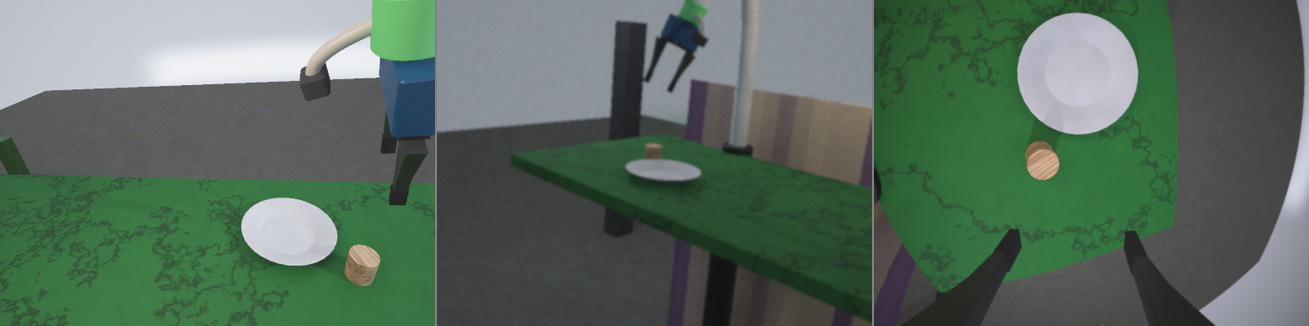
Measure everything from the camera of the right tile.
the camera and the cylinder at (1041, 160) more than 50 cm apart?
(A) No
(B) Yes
A

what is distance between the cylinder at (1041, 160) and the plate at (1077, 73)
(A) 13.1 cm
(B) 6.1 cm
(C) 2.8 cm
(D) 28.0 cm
A

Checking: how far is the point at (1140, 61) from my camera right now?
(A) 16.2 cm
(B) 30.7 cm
B

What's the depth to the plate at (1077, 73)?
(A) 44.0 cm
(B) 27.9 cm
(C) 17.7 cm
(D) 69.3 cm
B

